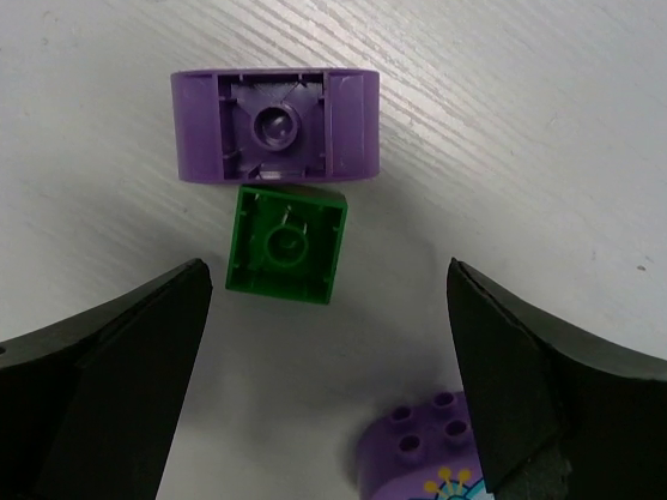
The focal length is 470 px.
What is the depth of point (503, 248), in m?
0.17
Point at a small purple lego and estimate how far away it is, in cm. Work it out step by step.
Pixel: (260, 125)
Edge pixels: (175, 125), (377, 125)
Span in pixels = 377 - 175 = 202 px
Physical span ≈ 5.9 cm
Depth = focal length · physical span / span in pixels = 470 · 5.9 / 202 = 13.7 cm
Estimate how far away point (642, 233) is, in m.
0.17
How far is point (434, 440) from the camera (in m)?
0.15
